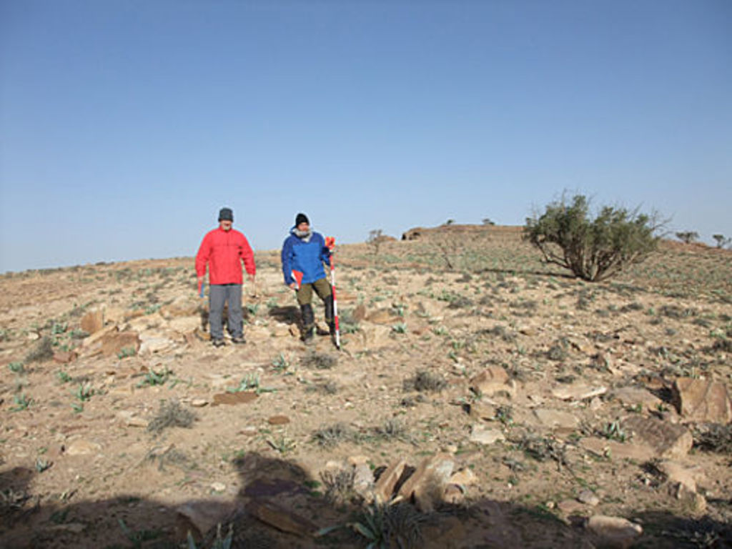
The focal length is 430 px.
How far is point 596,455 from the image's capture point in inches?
158

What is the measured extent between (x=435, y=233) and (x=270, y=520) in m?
61.6

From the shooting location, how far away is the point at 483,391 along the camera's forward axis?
5387mm

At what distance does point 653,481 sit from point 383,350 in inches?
166

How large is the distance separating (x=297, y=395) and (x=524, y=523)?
314 cm

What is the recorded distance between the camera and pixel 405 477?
3506 mm

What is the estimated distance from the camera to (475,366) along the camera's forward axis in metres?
6.38

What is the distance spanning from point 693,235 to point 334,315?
63.7 meters

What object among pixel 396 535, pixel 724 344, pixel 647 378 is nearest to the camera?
pixel 396 535

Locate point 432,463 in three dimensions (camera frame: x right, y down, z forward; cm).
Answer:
(51, 147, 330)

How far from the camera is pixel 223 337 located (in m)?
7.38

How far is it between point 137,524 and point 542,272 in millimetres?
22094

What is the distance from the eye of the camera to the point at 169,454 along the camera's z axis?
3.78 metres

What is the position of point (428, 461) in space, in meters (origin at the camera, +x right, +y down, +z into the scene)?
(0.50, 1.48, 3.38)

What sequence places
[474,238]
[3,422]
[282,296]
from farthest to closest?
[474,238], [282,296], [3,422]

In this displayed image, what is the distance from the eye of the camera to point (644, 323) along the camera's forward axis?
8.64 metres

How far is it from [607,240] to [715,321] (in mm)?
9185

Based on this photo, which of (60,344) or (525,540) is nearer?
(525,540)

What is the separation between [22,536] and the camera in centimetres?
281

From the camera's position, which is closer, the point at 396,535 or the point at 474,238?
the point at 396,535

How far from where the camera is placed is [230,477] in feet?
11.8

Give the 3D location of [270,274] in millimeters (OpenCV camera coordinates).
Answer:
(-3459, -13, 15422)

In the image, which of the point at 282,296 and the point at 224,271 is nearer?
the point at 224,271
